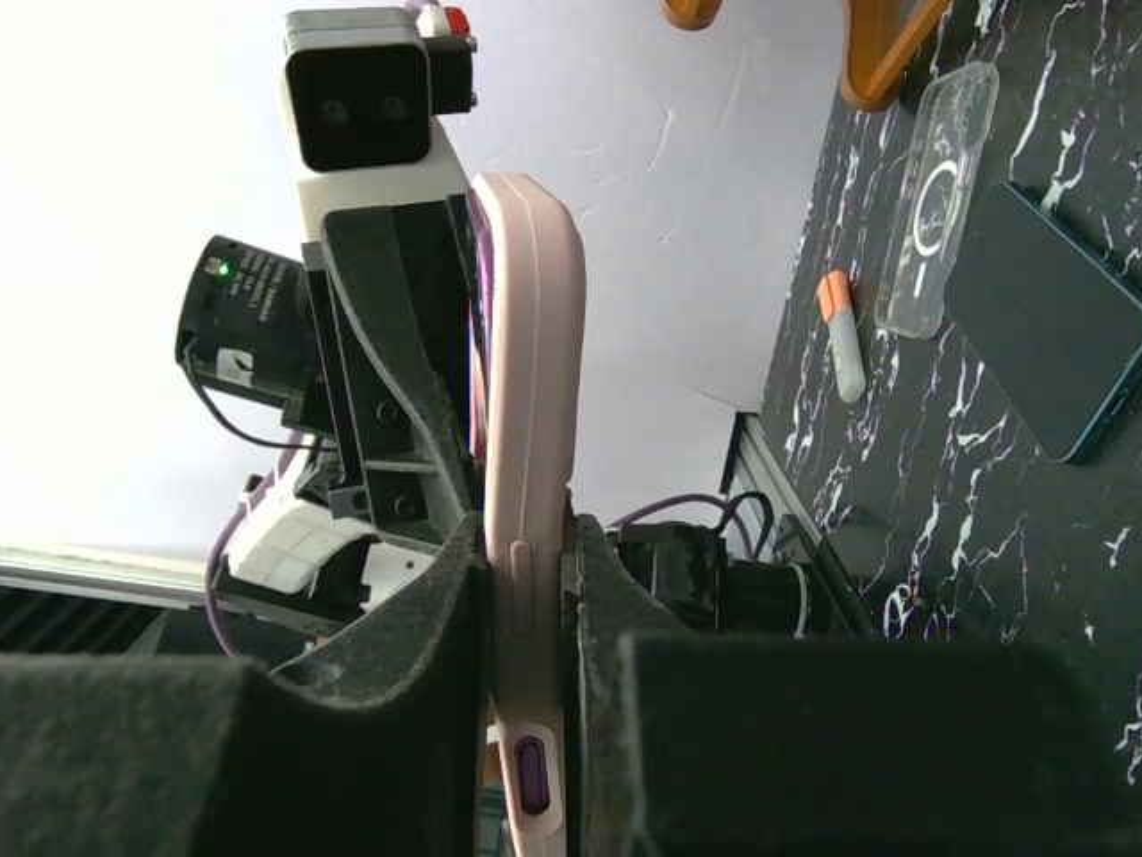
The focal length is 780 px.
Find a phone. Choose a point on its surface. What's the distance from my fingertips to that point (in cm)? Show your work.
Where the fingertips would meet: pixel (531, 528), depth ≈ 14.9 cm
Phone: pixel (1067, 331), depth ≈ 31.4 cm
Forward = object depth - fingertip depth = 31.4 - 14.9 = 16.5 cm
Right of the fingertips ≈ 21.1 cm
Down from the fingertips ≈ -6.1 cm
Distance = √(forward² + right² + down²) = √(16.5² + 21.1² + (-6.1)²) = 27.5 cm
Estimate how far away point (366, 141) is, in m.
0.245
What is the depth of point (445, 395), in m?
0.208
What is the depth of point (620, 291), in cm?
79.3
